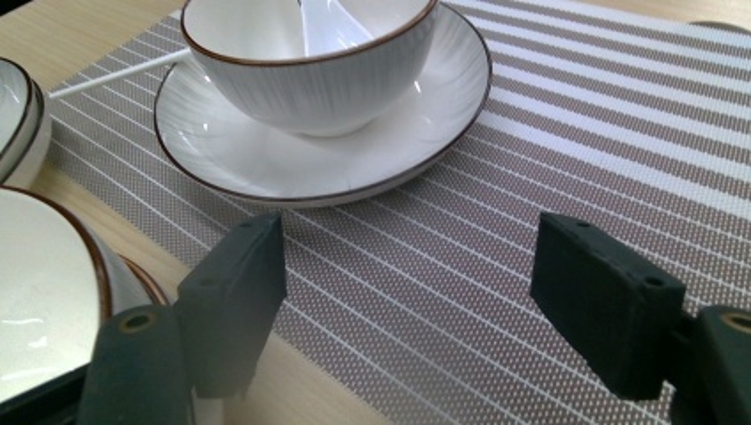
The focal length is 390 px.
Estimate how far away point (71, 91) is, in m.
0.27
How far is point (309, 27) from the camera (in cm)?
20.4
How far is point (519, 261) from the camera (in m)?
0.17
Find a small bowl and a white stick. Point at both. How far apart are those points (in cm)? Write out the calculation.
Small bowl: pixel (316, 94), depth: about 15.1 cm
White stick: pixel (178, 57), depth: about 22.3 cm
Offset in the image plane: about 10.2 cm
Depth offset = 22.3 - 15.1 = 7.2 cm
Distance = sqrt(offset in the image plane^2 + depth offset^2) = sqrt(10.2^2 + 7.2^2) = 12.5 cm
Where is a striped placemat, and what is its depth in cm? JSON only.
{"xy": [606, 140], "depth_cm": 20.2}
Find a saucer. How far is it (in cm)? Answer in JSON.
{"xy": [280, 169], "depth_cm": 20.1}
